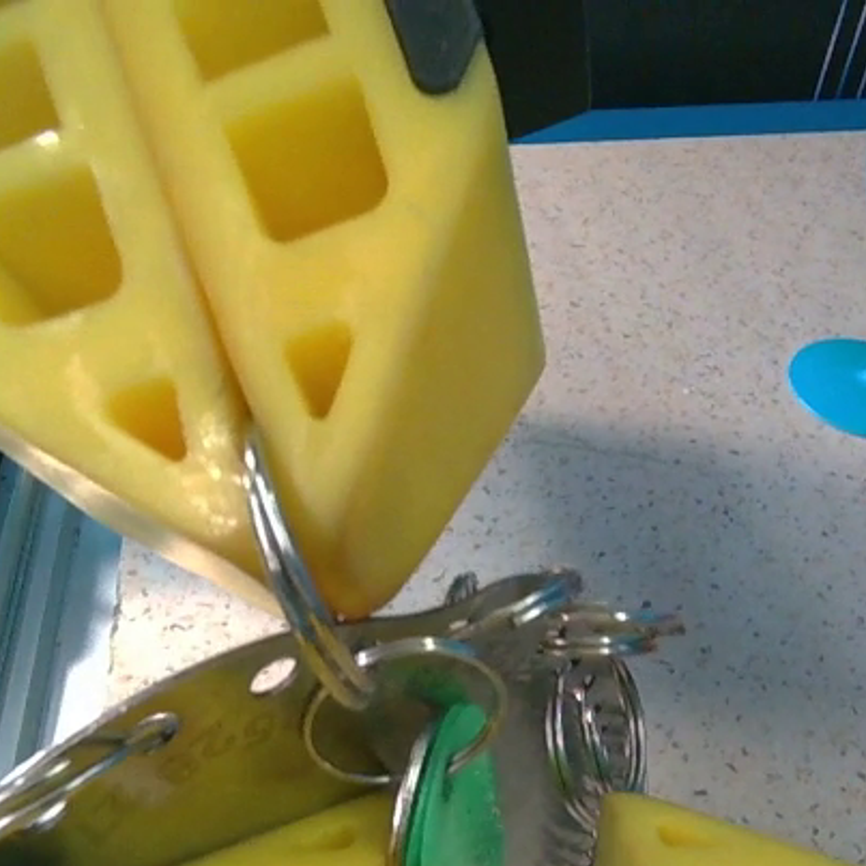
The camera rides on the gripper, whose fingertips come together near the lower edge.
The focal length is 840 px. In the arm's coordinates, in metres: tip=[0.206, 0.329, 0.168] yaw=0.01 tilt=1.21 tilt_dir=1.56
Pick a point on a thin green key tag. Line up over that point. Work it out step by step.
Thin green key tag: at (456, 843)
Spot straight below the gripper: (503, 836)
Offset right in the picture ≈ -0.005 m
Offset up in the picture ≈ -0.005 m
Picture right, in the arm's axes = (cos(yaw), sin(yaw)) = (cos(0.01), sin(0.01)) = (1.000, 0.010)
Picture up, in the arm's axes = (-sin(yaw), cos(yaw)) = (-0.010, 1.000)
Move = offset right * picture right + offset up * picture up = -0.005 * (1.000, 0.010) + (-0.005) * (-0.010, 1.000) = (-0.005, -0.005) m
Target = tip + move = (0.206, 0.329) + (-0.005, -0.005) = (0.201, 0.324) m
Length of the move = sqrt((-0.005)^2 + (-0.005)^2) = 0.007 m
Already lined up (within 0.02 m)? 0.007 < 0.02, so yes
